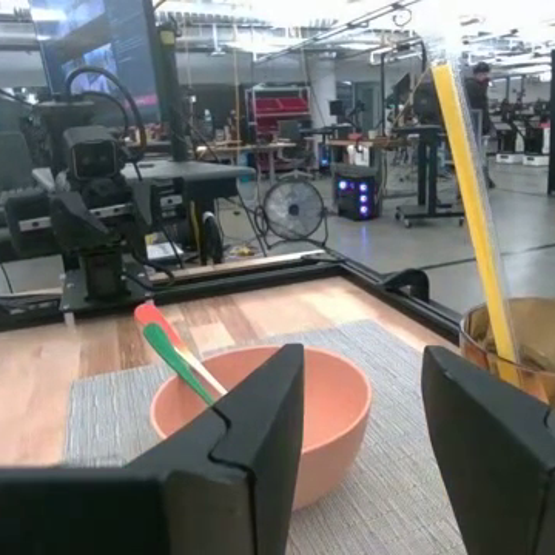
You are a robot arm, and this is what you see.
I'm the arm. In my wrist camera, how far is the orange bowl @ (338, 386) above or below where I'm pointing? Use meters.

Move 0.140 m down.

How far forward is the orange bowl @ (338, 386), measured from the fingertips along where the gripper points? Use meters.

About 0.210 m along the axis.

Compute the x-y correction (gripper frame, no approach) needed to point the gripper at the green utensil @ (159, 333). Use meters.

Go 0.117 m left and 0.097 m down.

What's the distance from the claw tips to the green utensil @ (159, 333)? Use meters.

0.256 m in a straight line.

